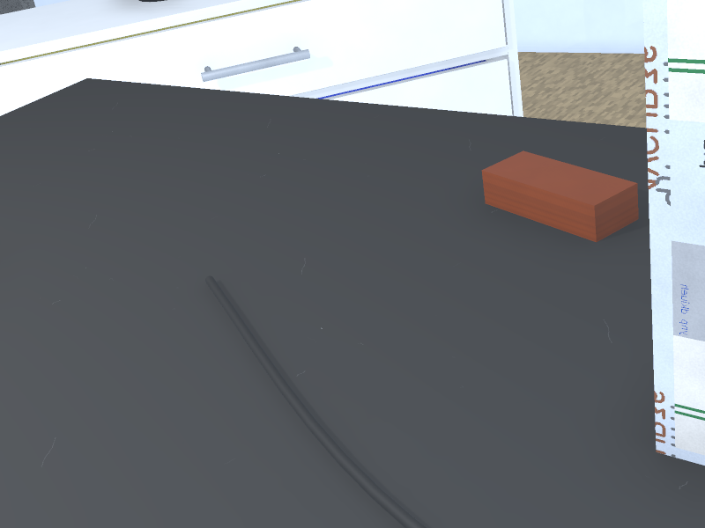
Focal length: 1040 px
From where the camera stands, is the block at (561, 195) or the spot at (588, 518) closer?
The spot at (588, 518)
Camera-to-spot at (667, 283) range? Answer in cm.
About 38.7 cm
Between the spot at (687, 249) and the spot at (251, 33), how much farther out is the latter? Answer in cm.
About 87.9 cm
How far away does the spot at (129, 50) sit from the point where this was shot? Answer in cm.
About 122.8 cm
